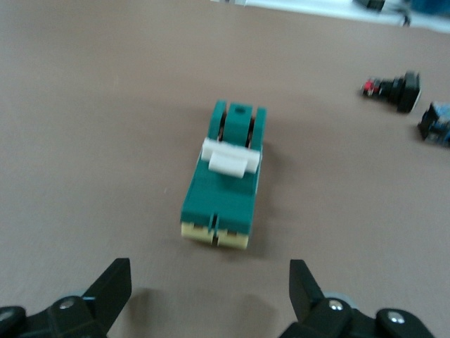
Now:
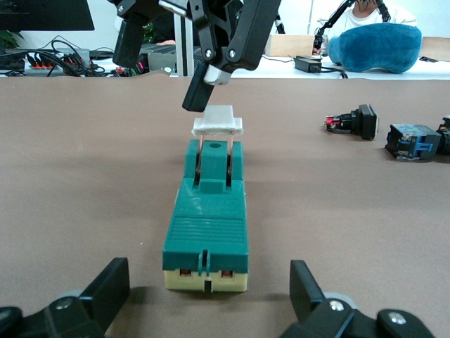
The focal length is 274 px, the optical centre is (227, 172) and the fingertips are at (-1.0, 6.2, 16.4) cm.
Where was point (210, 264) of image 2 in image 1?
[218, 225]
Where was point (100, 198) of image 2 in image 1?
[132, 139]
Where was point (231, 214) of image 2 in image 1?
[244, 182]
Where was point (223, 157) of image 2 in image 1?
[246, 125]
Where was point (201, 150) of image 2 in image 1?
[226, 113]
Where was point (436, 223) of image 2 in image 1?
[435, 216]
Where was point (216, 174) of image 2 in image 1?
[237, 140]
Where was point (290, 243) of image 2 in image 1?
[293, 212]
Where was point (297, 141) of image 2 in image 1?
[327, 104]
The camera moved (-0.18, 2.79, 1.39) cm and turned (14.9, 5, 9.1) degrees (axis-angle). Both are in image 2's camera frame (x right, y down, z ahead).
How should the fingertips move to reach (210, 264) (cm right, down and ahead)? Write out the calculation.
In image 1: (218, 225)
Lens distortion: small
Without the rotation = (218, 225) rotated by (-14.9, -5, -9.1) degrees = (207, 308)
Disparity in y = 308 - 264 = 44 px
Pixels from centre = 308 - 172 = 136 px
Depth = (focal length * move down - pixels from centre * move ahead) / disparity = (274 * 2.79 - 136 * 1.39) / 44 = (764.46 - 189.04) / 44 = 575.42 / 44 = 13.1 cm
Right of the camera = (x - centre x) * depth / focal length = (210 - 227) * 13.1 / 274 = -0.8 cm
Down from the camera = (y - centre y) * depth / focal length = (264 - 172) * 13.1 / 274 = 4.4 cm
From the fingertips = (right, down, depth) - fingertips = (-0.8, 4.4, 13.1) - (-1.0, 6.2, 16.4) = (0.2, -1.8, -3.3) cm
Is that point where the fingertips would close? no
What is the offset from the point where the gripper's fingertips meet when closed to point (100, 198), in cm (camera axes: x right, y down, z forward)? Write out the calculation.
In image 1: (132, 139)
Lens distortion: small
Without the rotation = (132, 139) rotated by (-14.9, -5, -9.1) degrees = (105, 229)
Disparity in y = 229 - 198 = 31 px
Pixels from centre = 229 - 172 = 57 px
Depth = (focal length * move down - pixels from centre * move ahead) / disparity = (274 * 2.79 - 57 * 1.39) / 31 = (764.46 - 79.23) / 31 = 685.23 / 31 = 22.1 cm
Right of the camera = (x - centre x) * depth / focal length = (100 - 227) * 22.1 / 274 = -10.2 cm
Down from the camera = (y - centre y) * depth / focal length = (198 - 172) * 22.1 / 274 = 2.1 cm
From the fingertips = (right, down, depth) - fingertips = (-10.2, 2.1, 22.1) - (-1.0, 6.2, 16.4) = (-9.2, -4.1, 5.7) cm
Is that point where the fingertips would close? no
